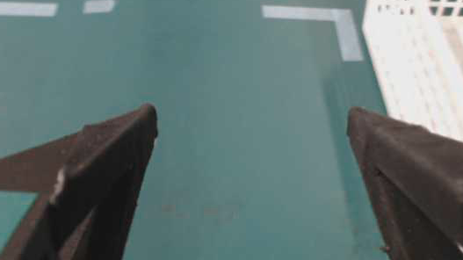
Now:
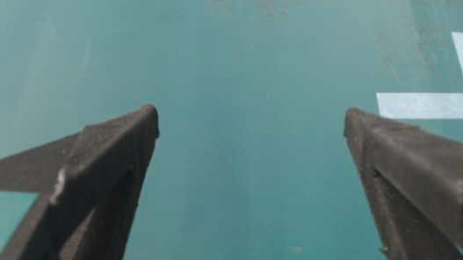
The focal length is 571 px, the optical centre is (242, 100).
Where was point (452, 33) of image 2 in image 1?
hidden
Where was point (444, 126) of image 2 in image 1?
out of view
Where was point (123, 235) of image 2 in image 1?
on the gripper
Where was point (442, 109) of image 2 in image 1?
out of view
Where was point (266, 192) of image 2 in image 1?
out of view
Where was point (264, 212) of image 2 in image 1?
out of view
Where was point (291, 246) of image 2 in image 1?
out of view
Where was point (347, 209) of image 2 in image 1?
out of view
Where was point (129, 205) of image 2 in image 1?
on the gripper
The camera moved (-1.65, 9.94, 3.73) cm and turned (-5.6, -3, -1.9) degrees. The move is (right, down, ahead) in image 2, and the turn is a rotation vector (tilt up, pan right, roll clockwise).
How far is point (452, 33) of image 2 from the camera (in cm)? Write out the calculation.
Same point in image 1: hidden, so can't triangulate
Estimated depth ≈ 35.8 cm
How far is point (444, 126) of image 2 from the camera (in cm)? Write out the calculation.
Same point in image 1: out of view, so can't triangulate
Estimated depth ≈ 31.5 cm
